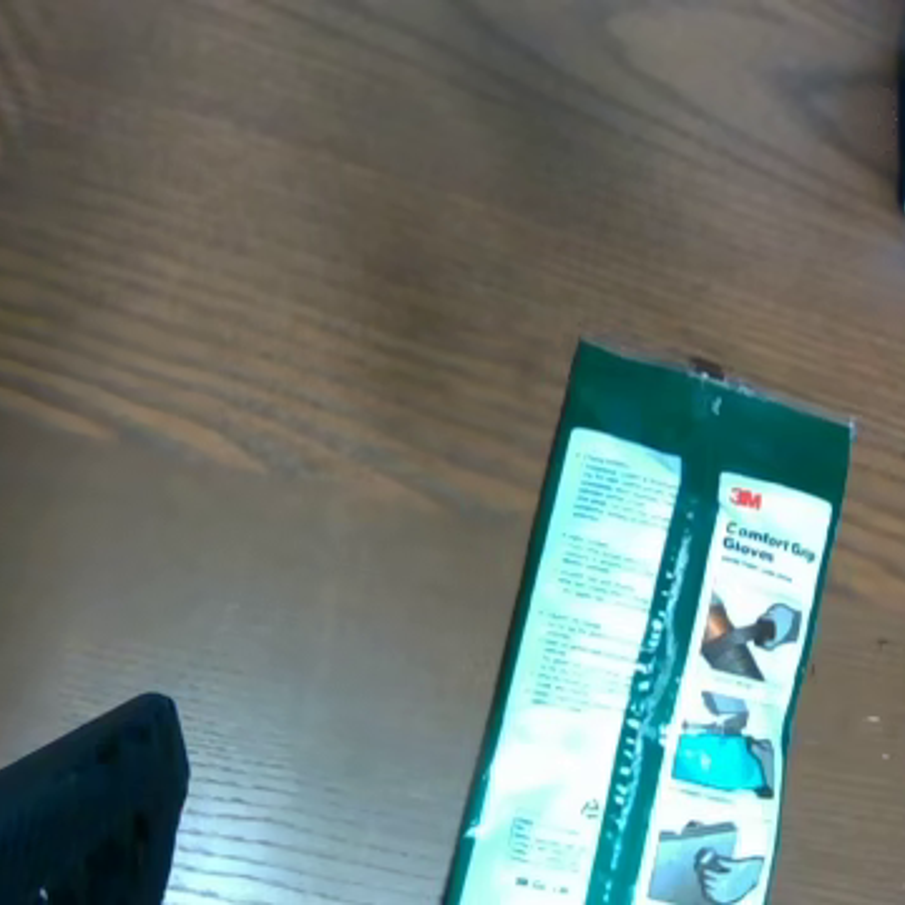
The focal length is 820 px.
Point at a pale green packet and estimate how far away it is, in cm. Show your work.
Pixel: (654, 664)
Endpoints: (513, 621), (797, 689)
Size in the image = √((797 − 513)² + (689 − 621)²) = 292 px
Actual size ≈ 13.3 cm
Depth = focal length × actual size ÷ size in the image = 820 × 13.3 ÷ 292 = 37.3 cm
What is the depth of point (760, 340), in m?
0.398
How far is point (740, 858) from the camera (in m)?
0.344
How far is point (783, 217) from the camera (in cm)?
41.1
